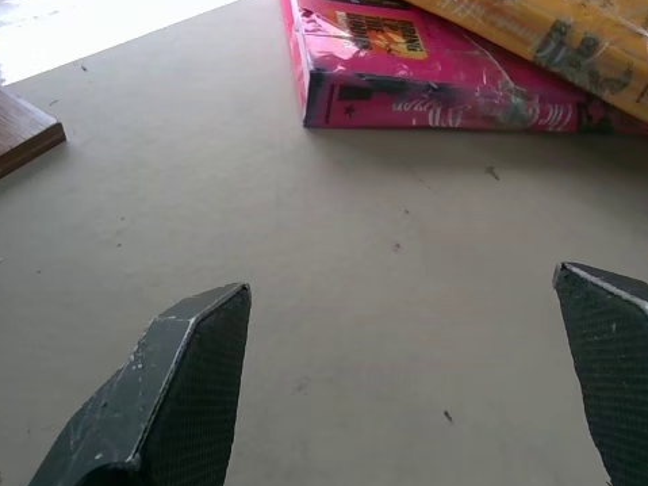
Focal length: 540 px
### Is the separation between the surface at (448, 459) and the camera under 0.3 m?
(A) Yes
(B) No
(A) Yes

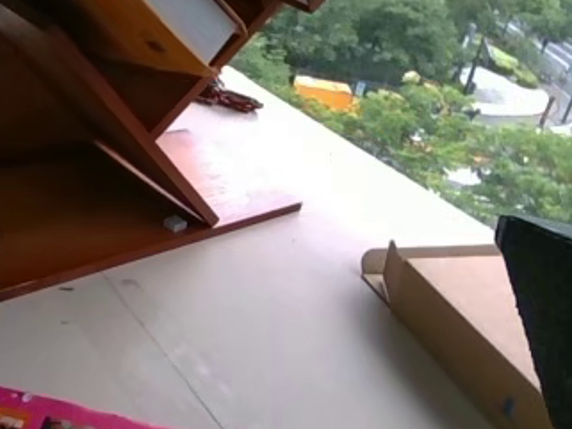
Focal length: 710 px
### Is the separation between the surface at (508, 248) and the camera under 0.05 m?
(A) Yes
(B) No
(B) No

